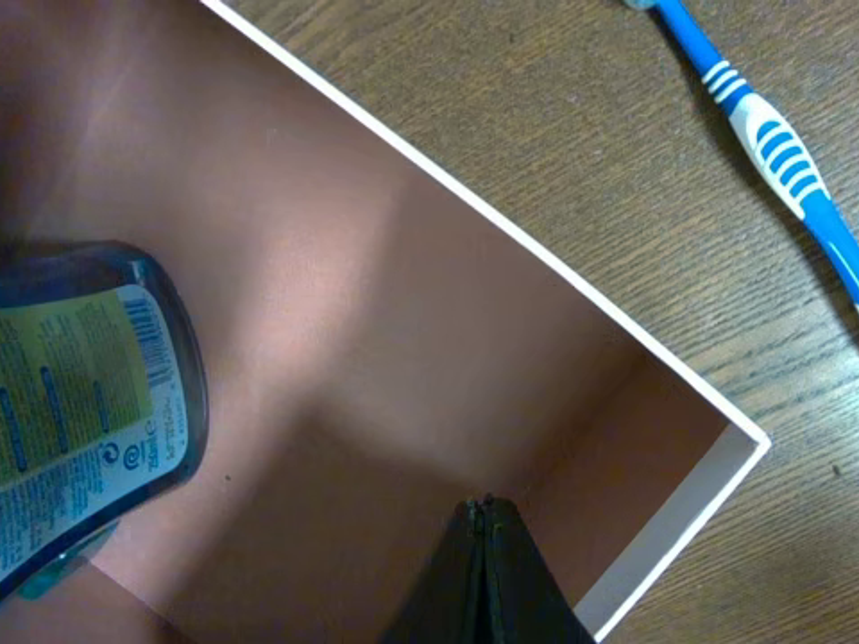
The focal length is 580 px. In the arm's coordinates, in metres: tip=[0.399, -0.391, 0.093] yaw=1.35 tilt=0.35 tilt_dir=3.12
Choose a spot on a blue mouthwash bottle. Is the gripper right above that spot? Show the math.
Blue mouthwash bottle: pixel (61, 381)
Where the gripper would land: (509, 393)
Offset right in the image ~ -0.104 m
Offset up in the image ~ 0.014 m
Image right, in the arm's axes = (cos(yaw), sin(yaw)) = (cos(1.35), sin(1.35)) = (0.219, 0.976)
Image up, in the arm's axes = (-sin(yaw), cos(yaw)) = (-0.976, 0.219)
Move = offset right * image right + offset up * image up = -0.104 * (0.219, 0.976) + 0.014 * (-0.976, 0.219) = (-0.036, -0.098) m
New position = tip + move = (0.399, -0.391) + (-0.036, -0.098) = (0.363, -0.489) m
Distance to move = sqrt((-0.036)**2 + (-0.098)**2) = 0.104 m
Lined up (within 0.02 m)? 0.104 >= 0.02, so no
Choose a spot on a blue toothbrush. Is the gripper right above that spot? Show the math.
Blue toothbrush: pixel (777, 151)
Where the gripper would land: (509, 393)
Offset right in the image ~ 0.075 m
Offset up in the image ~ 0.075 m
Image right, in the arm's axes = (cos(yaw), sin(yaw)) = (cos(1.35), sin(1.35)) = (0.219, 0.976)
Image up, in the arm's axes = (-sin(yaw), cos(yaw)) = (-0.976, 0.219)
Move = offset right * image right + offset up * image up = 0.075 * (0.219, 0.976) + 0.075 * (-0.976, 0.219) = (-0.057, 0.090) m
New position = tip + move = (0.399, -0.391) + (-0.057, 0.090) = (0.342, -0.301) m
Distance to move = sqrt((-0.057)**2 + 0.090**2) = 0.107 m
Lined up (within 0.02 m)? 0.107 >= 0.02, so no
